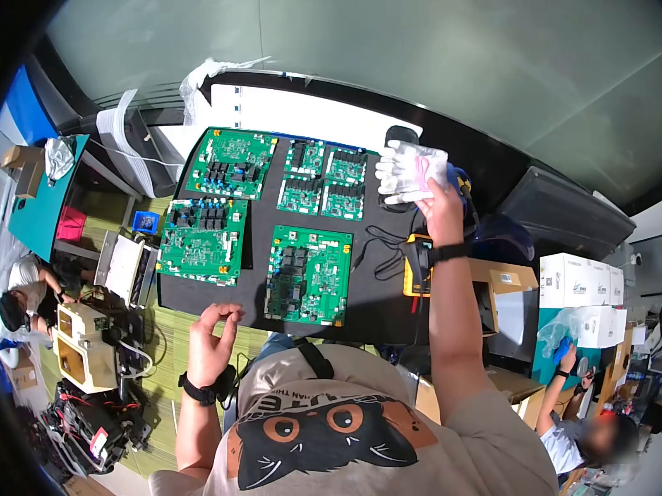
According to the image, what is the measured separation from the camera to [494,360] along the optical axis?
92.8 centimetres

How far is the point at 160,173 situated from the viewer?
118.1cm

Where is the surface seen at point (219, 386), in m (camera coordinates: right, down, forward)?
(-0.187, 0.218, 0.335)

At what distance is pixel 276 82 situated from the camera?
75.1 centimetres

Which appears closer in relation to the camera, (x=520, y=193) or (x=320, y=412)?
(x=320, y=412)

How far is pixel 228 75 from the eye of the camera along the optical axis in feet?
2.37

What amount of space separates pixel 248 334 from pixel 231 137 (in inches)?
41.52

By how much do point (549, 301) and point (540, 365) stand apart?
26.9 centimetres

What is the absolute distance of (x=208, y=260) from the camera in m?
0.49

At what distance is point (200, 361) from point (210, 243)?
269 mm

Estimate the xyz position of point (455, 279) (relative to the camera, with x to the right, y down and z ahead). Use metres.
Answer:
(0.196, 0.050, 0.368)

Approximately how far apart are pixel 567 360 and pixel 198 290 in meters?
1.31

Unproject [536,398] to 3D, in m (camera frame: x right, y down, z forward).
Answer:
(0.675, 0.519, 0.528)

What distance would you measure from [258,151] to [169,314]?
4.094ft

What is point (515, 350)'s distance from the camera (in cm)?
87.7

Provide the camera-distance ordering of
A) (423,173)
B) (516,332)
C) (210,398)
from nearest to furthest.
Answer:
(210,398)
(423,173)
(516,332)

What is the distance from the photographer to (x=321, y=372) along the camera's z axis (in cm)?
35.9

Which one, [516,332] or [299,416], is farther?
[516,332]

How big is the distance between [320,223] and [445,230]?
28.0 cm

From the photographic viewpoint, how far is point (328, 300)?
21.03 inches

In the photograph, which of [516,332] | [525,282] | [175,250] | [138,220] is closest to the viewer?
[175,250]

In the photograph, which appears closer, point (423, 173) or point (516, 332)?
point (423, 173)

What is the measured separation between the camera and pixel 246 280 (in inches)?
20.83
